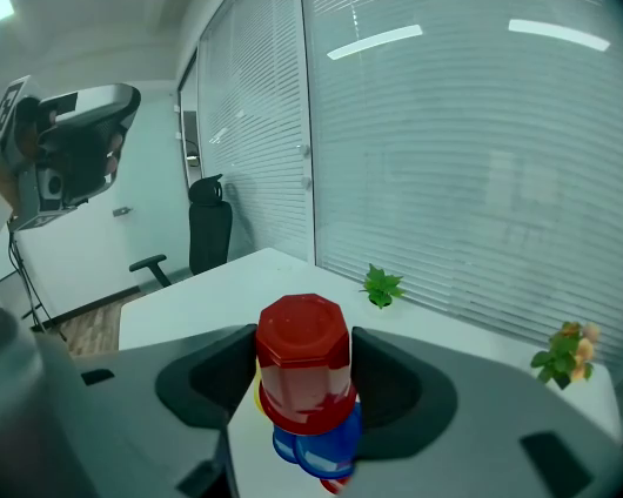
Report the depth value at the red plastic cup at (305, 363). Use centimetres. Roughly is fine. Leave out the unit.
7
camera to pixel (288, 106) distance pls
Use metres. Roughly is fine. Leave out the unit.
0.48
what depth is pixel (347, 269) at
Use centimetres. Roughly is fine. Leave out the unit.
53
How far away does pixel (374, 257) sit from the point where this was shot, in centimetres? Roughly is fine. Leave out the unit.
46
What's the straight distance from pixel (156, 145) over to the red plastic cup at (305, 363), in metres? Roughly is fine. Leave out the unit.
2.42
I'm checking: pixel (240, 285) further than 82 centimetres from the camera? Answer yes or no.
no
